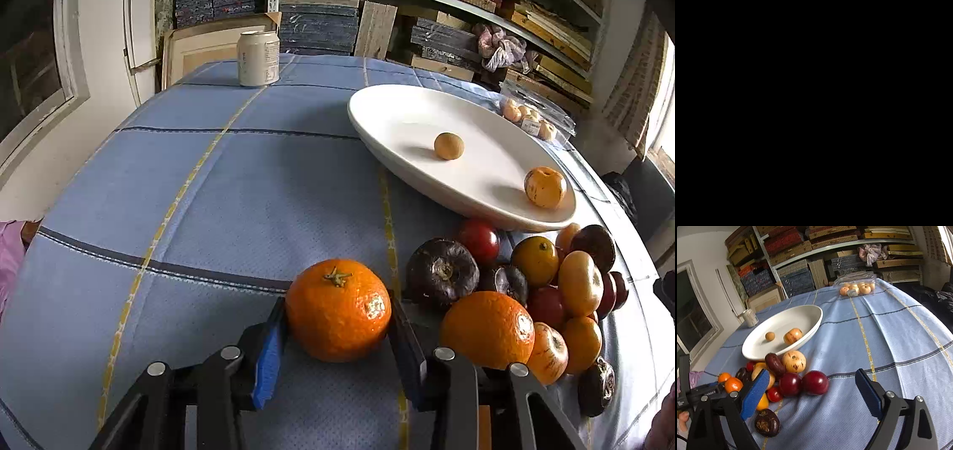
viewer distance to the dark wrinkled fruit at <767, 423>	12.3 centimeters
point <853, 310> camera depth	33.5 centimeters
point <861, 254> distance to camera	97.0 centimeters
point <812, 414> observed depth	13.9 centimeters
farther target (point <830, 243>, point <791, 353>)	point <830, 243>
